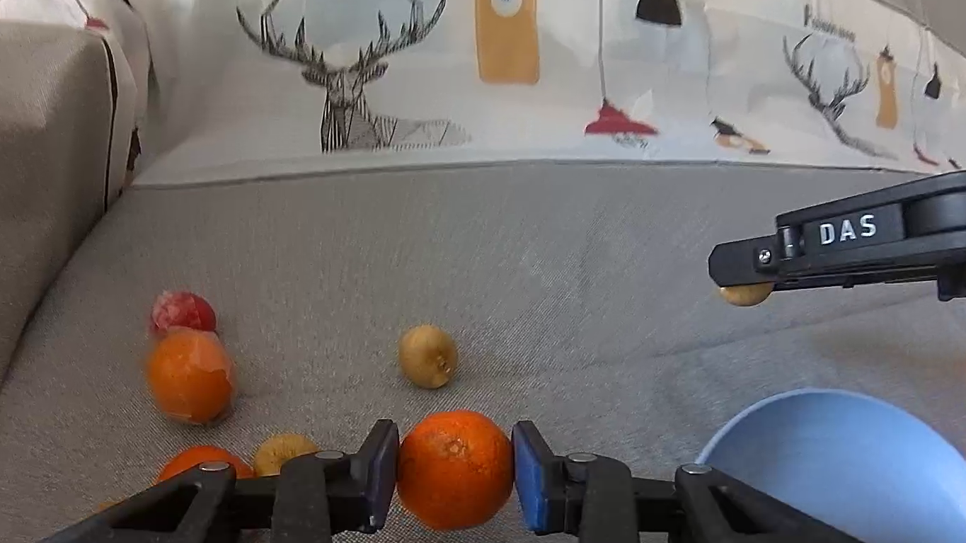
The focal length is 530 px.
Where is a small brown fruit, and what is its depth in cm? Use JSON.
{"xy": [427, 349], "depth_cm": 22.2}
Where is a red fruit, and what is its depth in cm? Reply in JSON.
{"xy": [175, 308], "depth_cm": 21.9}
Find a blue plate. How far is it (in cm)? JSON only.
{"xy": [852, 461], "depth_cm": 19.2}
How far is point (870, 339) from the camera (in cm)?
26.9
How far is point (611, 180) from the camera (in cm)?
39.4
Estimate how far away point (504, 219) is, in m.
0.34
